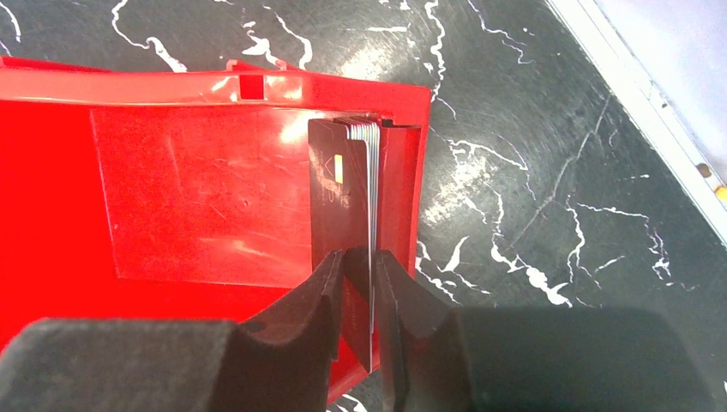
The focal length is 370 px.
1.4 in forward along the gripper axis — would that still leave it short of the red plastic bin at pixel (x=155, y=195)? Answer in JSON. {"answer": true}
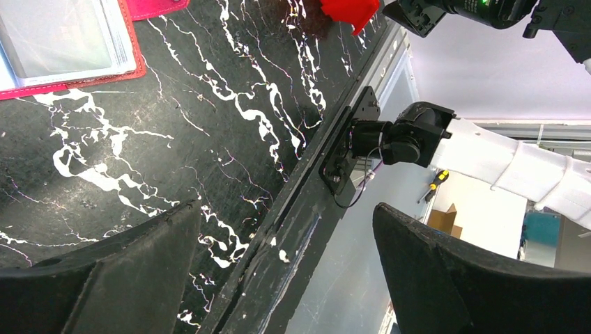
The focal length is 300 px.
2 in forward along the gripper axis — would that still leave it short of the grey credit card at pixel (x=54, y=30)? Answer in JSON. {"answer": true}
